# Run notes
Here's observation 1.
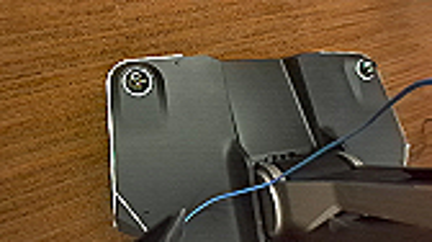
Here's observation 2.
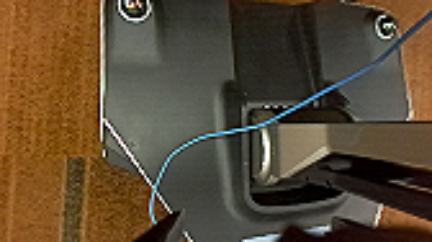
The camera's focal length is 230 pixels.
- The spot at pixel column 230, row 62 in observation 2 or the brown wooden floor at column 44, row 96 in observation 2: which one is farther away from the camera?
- The brown wooden floor at column 44, row 96 in observation 2
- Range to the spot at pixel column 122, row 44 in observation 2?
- 15.5 inches
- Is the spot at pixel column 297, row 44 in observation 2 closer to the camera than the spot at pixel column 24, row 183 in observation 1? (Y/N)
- Y
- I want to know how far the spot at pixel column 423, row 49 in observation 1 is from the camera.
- 43.9 inches
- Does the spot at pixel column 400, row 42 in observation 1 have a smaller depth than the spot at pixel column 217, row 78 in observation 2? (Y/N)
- N
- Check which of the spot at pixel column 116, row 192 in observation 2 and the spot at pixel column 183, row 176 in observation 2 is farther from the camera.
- The spot at pixel column 116, row 192 in observation 2
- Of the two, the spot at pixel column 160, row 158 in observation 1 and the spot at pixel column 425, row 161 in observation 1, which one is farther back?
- The spot at pixel column 425, row 161 in observation 1
